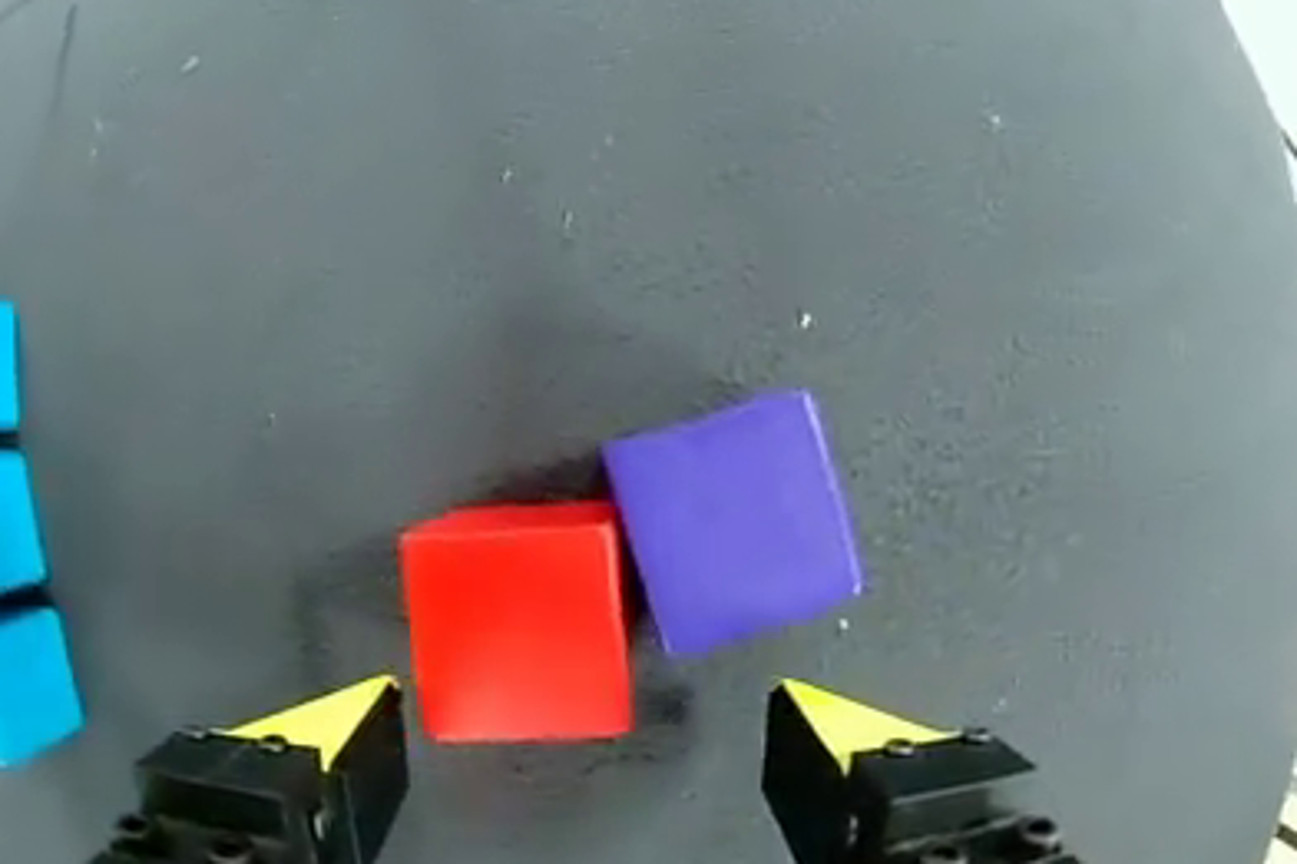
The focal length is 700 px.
**Give your best guess for how wide the purple cube @ 736,521 is. In centimetres, please. Just the number.**
2.8

